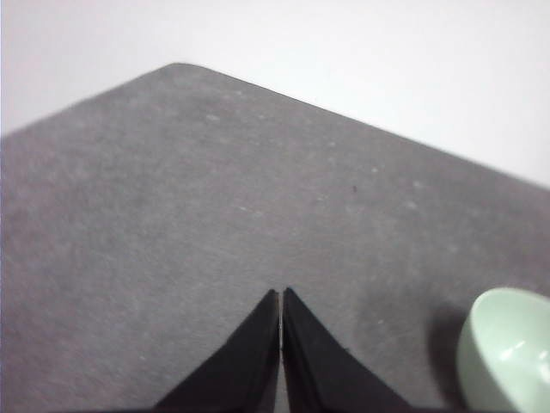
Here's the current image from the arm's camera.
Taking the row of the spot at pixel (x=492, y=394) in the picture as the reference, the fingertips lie above it.
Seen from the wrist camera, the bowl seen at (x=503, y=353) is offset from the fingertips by 16.3 centimeters to the right.
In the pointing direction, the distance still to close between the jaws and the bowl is 12.9 centimeters.
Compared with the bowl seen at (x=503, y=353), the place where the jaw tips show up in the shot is higher.
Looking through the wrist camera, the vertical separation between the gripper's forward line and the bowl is 13.2 centimeters down.
